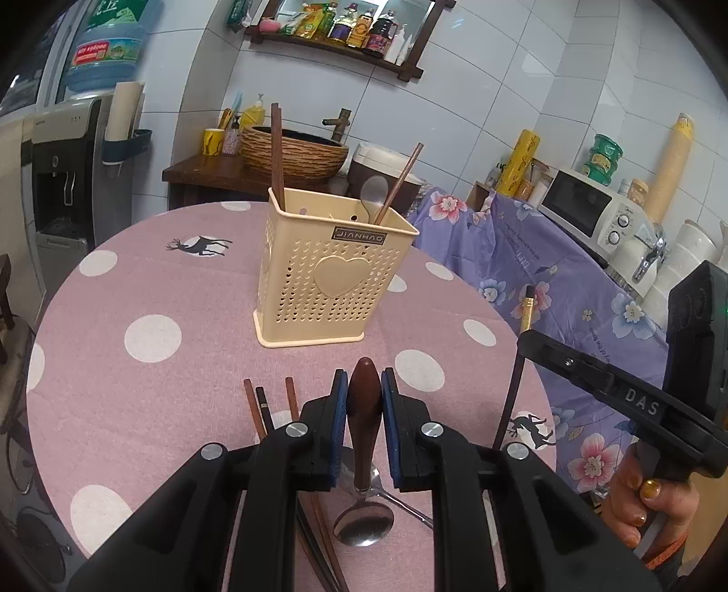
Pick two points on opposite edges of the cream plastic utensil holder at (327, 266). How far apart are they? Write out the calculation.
Actual size ≈ 16.6 cm
Edge pixels: (327, 343), (345, 197)
Size in the image = sqrt((345 - 327)^2 + (343 - 197)^2) = 147 px
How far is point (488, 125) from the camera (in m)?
1.075
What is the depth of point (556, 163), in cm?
95.5
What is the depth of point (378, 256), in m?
0.266
